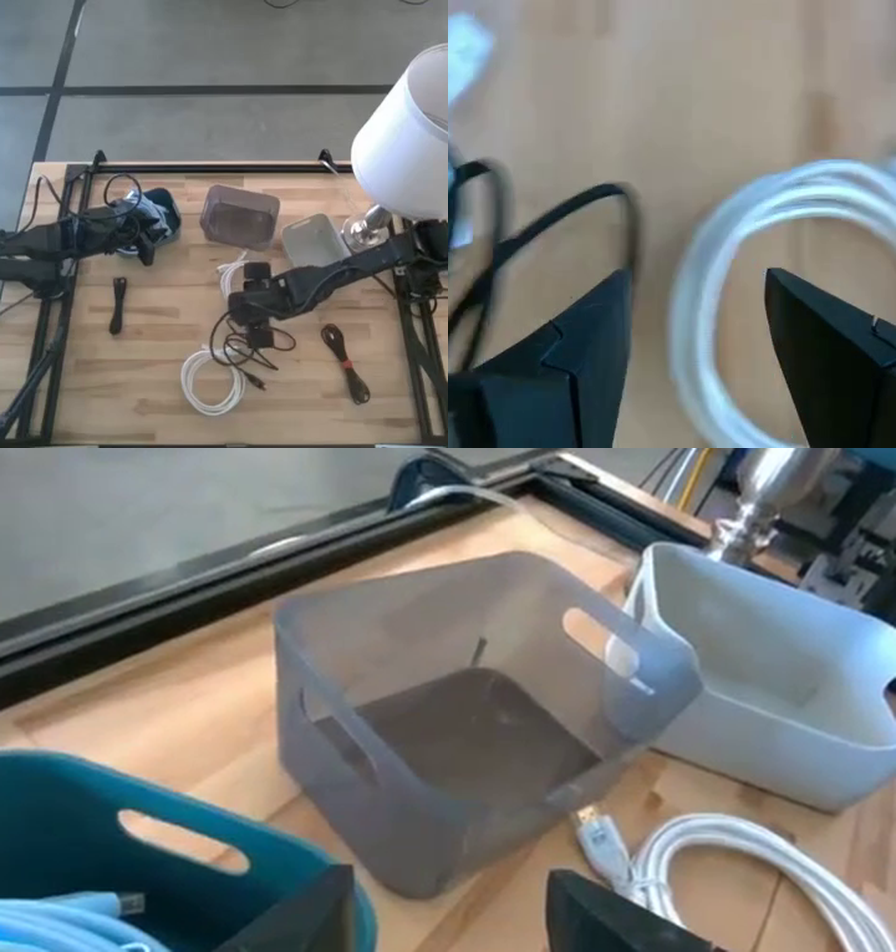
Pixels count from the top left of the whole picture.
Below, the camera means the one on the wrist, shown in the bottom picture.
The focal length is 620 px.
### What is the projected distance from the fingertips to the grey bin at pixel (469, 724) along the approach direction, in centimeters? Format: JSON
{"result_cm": 27.8}

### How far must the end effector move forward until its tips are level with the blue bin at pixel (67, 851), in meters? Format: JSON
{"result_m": 0.098}

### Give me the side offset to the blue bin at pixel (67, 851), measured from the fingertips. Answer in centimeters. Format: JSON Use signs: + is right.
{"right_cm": -12.6}

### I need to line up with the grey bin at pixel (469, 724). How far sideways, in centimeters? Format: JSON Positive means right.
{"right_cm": 3.4}

